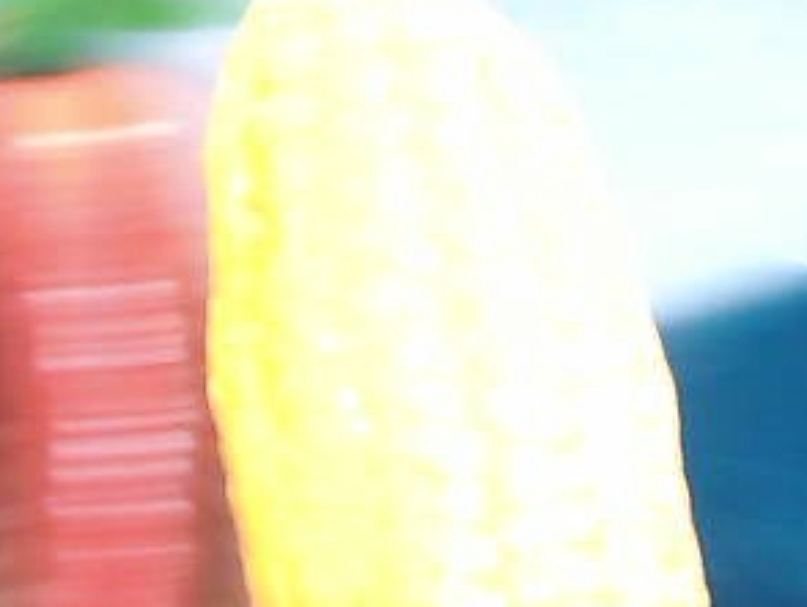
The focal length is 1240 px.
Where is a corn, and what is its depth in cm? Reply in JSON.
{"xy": [457, 561], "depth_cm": 9.2}
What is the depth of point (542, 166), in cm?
10.6
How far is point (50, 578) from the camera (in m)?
0.29
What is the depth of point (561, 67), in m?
0.46
